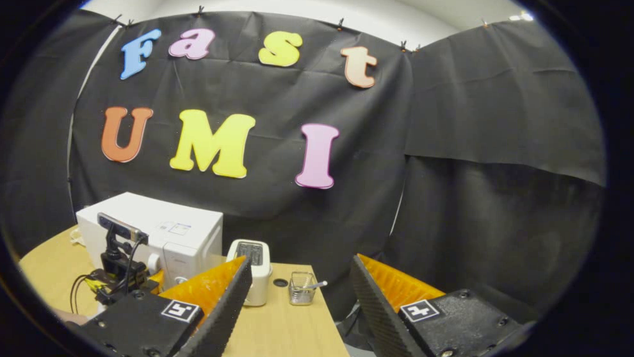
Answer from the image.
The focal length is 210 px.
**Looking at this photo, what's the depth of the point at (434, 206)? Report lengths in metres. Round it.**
0.71 m

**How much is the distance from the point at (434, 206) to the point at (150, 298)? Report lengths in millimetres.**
860 mm

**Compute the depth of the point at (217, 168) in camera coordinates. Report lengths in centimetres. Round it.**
80 cm

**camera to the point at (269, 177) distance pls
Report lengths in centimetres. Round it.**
84 cm

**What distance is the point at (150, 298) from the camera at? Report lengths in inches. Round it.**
2 in

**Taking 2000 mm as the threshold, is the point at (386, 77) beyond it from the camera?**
no

